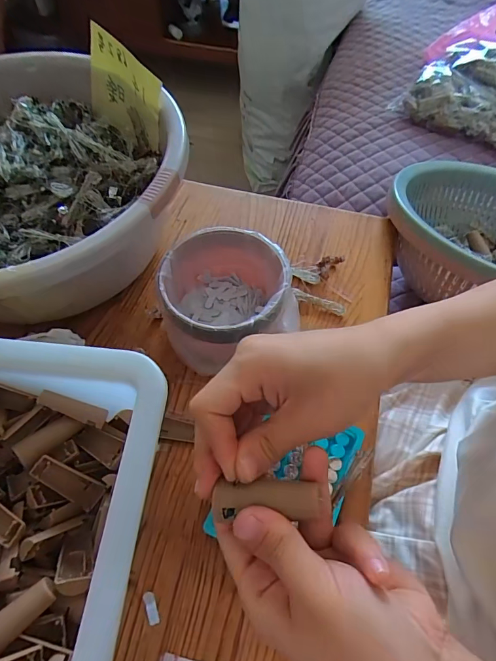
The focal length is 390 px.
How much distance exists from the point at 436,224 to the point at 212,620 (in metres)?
0.574

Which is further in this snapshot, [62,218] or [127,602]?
[62,218]

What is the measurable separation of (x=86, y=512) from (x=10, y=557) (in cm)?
5.0

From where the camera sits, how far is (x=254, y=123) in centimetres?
119.9

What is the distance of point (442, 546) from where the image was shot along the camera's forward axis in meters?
0.282

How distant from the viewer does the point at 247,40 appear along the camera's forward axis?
3.265 feet

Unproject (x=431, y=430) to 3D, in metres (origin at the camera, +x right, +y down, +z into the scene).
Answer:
(0.168, 0.092, 0.362)

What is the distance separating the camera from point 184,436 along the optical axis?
0.357m

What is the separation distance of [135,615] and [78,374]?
18.7 centimetres

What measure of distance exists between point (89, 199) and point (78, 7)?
4.324 ft

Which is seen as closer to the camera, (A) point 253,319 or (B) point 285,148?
(A) point 253,319

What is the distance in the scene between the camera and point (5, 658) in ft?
0.667

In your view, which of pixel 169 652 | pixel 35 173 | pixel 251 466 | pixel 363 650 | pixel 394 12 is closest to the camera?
pixel 363 650

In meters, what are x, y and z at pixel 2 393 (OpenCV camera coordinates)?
(-0.180, 0.046, 0.289)

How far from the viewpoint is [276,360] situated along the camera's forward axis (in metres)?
0.187

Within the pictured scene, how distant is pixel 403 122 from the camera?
725 mm

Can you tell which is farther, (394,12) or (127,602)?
(394,12)

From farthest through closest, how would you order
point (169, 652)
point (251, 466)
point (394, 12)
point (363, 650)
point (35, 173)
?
point (394, 12) → point (35, 173) → point (169, 652) → point (251, 466) → point (363, 650)

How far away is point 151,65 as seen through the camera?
1441mm

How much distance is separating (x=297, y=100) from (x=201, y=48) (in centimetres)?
60.5

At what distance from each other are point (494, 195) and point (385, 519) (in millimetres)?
497

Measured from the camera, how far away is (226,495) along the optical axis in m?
0.187

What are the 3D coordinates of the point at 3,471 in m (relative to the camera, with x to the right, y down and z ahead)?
(-0.171, 0.099, 0.276)
